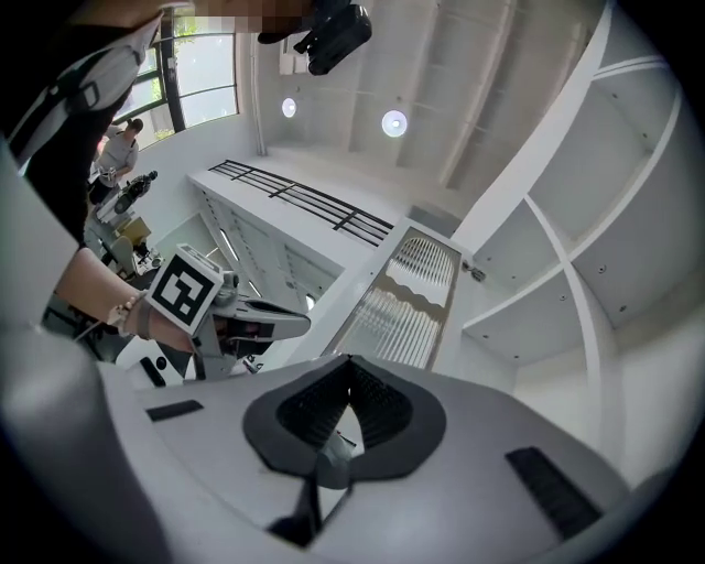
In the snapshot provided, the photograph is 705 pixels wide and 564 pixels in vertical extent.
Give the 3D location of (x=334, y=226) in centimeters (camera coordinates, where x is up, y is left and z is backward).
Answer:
(78.4, 29.5, -251.8)

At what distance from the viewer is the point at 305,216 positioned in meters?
2.304

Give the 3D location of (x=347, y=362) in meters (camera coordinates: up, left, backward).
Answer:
(-0.053, 0.004, -0.096)

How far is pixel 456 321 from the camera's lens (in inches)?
14.79

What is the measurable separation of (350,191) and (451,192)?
2493 millimetres

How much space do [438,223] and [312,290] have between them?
3.025 metres

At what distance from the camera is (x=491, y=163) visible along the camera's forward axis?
2545 mm

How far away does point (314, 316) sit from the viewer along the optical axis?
150.3cm

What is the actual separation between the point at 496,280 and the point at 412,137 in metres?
4.131

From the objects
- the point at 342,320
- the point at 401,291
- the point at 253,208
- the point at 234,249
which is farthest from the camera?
the point at 234,249

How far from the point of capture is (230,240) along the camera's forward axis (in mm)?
4141

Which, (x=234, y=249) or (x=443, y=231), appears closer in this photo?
(x=443, y=231)

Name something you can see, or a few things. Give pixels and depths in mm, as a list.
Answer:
- door [402,299]: 395 mm

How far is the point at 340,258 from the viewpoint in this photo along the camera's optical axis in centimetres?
195.3

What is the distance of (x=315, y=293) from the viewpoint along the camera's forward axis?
3.364 m

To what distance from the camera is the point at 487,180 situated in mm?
2833

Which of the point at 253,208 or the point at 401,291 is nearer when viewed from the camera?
the point at 401,291

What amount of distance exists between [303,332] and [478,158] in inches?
178.55
